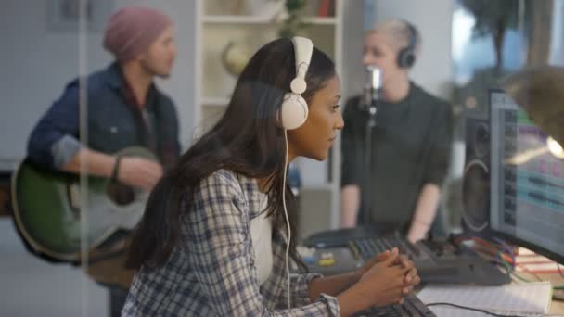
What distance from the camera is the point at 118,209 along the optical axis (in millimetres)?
2615

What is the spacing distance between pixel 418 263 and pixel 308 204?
4.22ft

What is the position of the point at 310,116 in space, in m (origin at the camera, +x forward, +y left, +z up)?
(1.10, -0.04, 0.06)

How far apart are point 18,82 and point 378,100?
1.24 meters

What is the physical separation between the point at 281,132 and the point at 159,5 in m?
1.70

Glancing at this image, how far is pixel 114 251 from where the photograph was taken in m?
2.63

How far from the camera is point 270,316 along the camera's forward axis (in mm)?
1034

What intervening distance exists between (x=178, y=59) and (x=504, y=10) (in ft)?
3.95

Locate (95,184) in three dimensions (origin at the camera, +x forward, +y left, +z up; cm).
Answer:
(262, 66, -9)

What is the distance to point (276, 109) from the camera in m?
1.09

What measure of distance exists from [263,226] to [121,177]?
1546 mm

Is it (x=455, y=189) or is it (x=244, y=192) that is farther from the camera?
(x=455, y=189)

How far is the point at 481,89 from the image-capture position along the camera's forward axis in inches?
96.0

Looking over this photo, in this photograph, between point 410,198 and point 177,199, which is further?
point 410,198

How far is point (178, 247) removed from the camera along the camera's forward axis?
1.10 metres

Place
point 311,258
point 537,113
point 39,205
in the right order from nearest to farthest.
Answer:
1. point 537,113
2. point 311,258
3. point 39,205

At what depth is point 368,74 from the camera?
249 cm

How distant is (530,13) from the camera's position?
277cm

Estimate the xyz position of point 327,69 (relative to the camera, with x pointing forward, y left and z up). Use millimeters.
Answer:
(1116, -69, 135)

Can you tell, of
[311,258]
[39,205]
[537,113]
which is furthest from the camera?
[39,205]

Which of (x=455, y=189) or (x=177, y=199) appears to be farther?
(x=455, y=189)

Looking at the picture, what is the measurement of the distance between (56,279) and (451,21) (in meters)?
1.67

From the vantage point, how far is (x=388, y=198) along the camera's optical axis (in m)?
2.63
